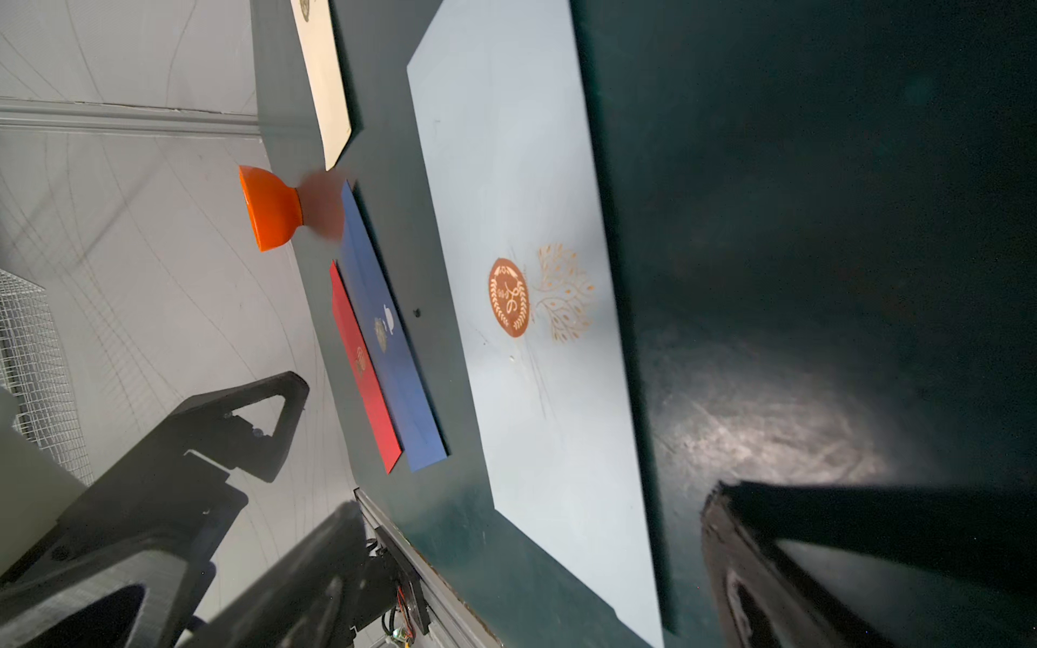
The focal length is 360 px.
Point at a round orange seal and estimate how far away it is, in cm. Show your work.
Location: (509, 295)
Opposite edges: (504, 259), (513, 336)
Apparent span = √((513 − 504)² + (336 − 259)²) = 78 px
Real span ≈ 3.0 cm
Distance = focal length × real span / apparent span = 360 × 3.0 / 78 = 13.8 cm
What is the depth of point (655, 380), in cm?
10.3
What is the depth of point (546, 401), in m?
0.146
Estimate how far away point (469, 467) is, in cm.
22.4
